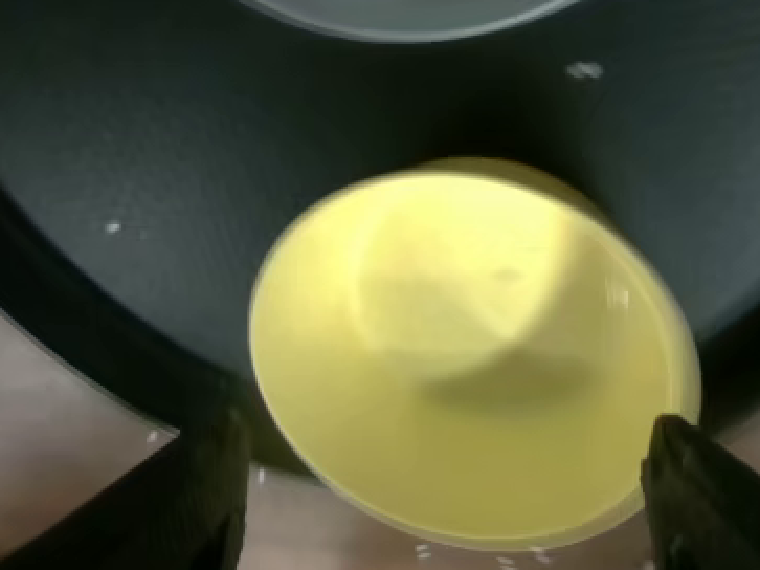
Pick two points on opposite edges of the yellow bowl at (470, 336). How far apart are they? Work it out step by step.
Physical size ≈ 12.2 cm
Edges: (319, 206), (627, 514)
Size in pixels = √((627 - 319)² + (514 - 206)²) = 436 px
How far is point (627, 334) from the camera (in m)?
0.198
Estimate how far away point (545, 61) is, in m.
0.193
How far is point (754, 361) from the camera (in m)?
0.210
